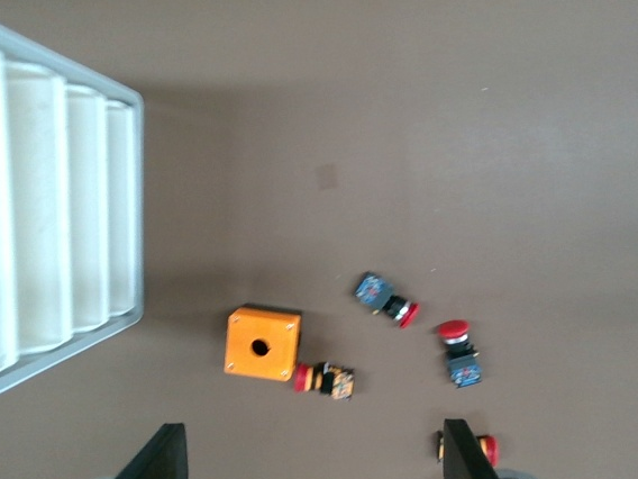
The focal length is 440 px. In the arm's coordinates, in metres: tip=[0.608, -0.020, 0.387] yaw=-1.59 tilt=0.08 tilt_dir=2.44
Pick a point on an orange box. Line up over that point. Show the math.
Orange box: pixel (263, 336)
Going straight down, the gripper lands at: (352, 268)
Error right in the image ≈ -0.103 m
Error up in the image ≈ -0.070 m
Image right, in the arm's axes = (cos(yaw), sin(yaw)) = (cos(-1.59), sin(-1.59)) = (-0.019, -1.000)
Image up, in the arm's axes = (-sin(yaw), cos(yaw)) = (1.000, -0.019)
Move = error right × image right + error up × image up = -0.103 × (-0.019, -1.000) + (-0.070) × (1.000, -0.019) = (-0.068, 0.104) m
New position = tip + move = (0.608, -0.020) + (-0.068, 0.104) = (0.540, 0.084) m
Length of the move = √((-0.068)² + 0.104²) = 0.124 m
Lined up already (within 0.02 m)? 0.124 ≥ 0.02, so no
